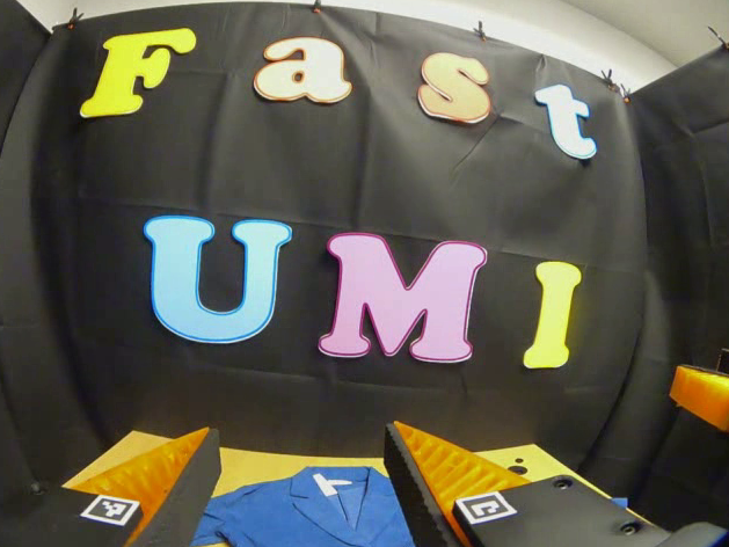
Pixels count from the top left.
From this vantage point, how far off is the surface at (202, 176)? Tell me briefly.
The distance from the camera to the surface at (202, 176) is 29.8 inches.
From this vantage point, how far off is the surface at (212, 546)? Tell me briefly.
The distance from the camera to the surface at (212, 546) is 16.9 inches.
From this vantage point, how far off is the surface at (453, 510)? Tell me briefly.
The distance from the camera to the surface at (453, 510) is 3.2 inches.
